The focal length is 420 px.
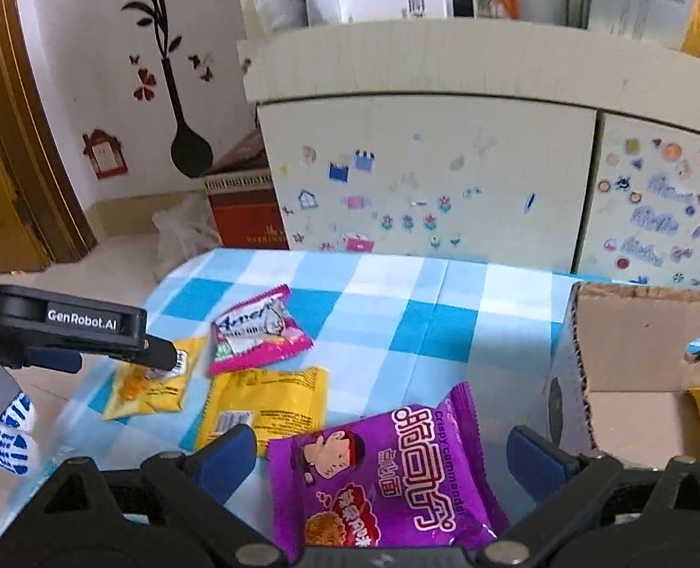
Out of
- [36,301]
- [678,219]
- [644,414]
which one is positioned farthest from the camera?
[678,219]

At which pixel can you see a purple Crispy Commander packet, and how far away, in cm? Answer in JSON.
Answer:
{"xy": [381, 470], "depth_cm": 17.8}

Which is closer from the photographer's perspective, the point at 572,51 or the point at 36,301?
the point at 36,301

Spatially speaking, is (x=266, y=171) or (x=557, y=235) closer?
(x=557, y=235)

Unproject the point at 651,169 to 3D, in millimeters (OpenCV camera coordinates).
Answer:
(220, -94, 251)

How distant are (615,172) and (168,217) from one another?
752 mm

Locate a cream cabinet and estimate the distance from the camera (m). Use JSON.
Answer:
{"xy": [444, 176], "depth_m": 0.317}

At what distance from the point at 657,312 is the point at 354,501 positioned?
0.606ft

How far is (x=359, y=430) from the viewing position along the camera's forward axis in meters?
0.204

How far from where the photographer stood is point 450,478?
0.168 meters

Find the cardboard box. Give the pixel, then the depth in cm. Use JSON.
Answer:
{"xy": [671, 346], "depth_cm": 19.2}

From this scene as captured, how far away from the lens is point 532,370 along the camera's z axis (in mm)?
255

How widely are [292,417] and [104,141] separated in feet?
3.520

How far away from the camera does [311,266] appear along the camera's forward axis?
14.93 inches

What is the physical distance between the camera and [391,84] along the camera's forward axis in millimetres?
283

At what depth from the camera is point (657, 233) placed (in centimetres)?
27.8

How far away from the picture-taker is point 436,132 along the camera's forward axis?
29.7cm

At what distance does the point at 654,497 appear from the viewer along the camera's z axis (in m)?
0.057

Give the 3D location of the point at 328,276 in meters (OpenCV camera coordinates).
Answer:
(-0.019, -0.007, 0.364)

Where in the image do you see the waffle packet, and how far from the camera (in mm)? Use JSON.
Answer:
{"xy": [145, 391], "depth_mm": 283}

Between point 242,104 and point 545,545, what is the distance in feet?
2.946
